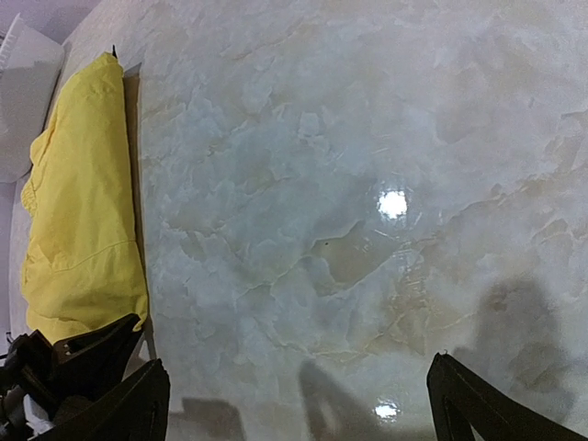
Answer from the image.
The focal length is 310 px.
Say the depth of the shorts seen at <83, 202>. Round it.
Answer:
Roughly 23cm from the viewpoint.
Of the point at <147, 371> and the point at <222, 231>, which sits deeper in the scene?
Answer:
That would be the point at <222, 231>.
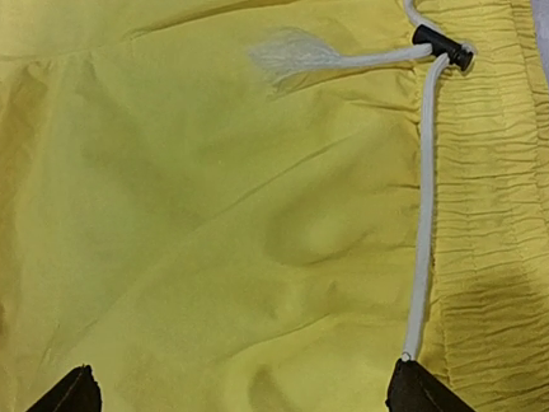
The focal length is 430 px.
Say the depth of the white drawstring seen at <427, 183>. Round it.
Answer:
Roughly 15cm from the viewpoint.
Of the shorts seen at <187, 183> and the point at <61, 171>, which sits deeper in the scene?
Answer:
That would be the point at <61, 171>.
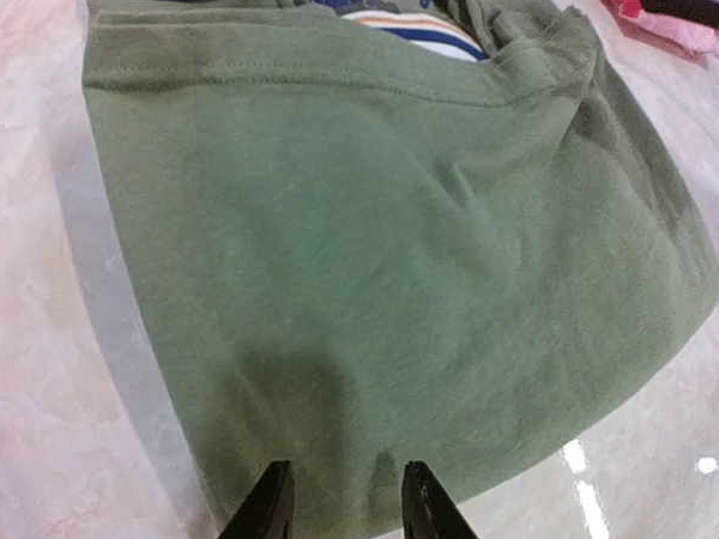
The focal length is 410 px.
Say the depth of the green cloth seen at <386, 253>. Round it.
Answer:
Roughly 14cm from the viewpoint.
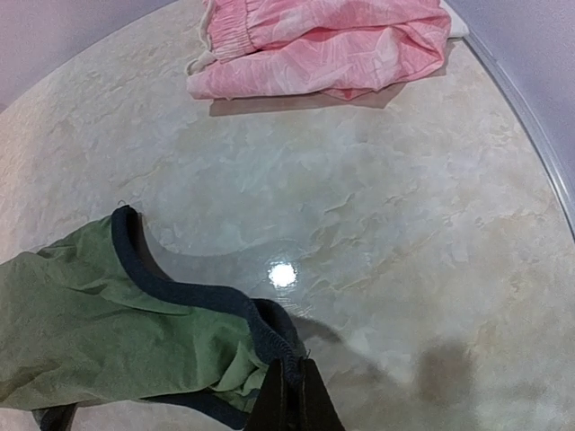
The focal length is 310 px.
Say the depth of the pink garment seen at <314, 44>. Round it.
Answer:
Roughly 26cm from the viewpoint.
